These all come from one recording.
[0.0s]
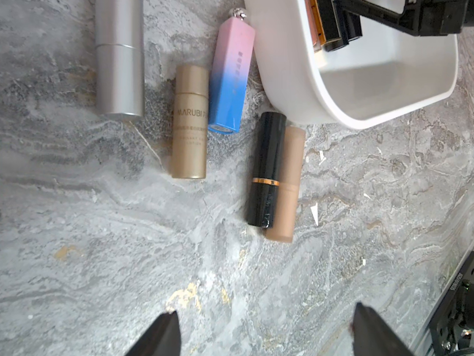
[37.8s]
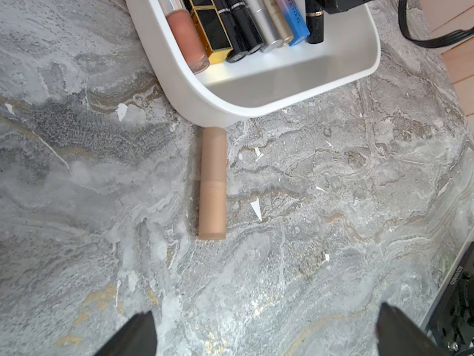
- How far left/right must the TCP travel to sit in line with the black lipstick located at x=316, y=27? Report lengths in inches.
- Roughly 2.2 inches to the right for the black lipstick located at x=316, y=27.
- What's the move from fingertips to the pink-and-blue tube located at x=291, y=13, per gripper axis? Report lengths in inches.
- Should be 1.0 inches to the right, 3.2 inches up and 10.3 inches forward.
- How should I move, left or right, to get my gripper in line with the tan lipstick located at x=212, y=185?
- I'd say left.
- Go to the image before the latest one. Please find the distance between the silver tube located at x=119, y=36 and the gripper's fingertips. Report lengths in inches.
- The gap is 5.3 inches.
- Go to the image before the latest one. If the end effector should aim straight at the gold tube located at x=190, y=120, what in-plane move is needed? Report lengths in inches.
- 1.7 inches to the left and 1.3 inches up, roughly.
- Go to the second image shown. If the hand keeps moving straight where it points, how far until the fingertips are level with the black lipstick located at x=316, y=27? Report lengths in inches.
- It's 10.8 inches.
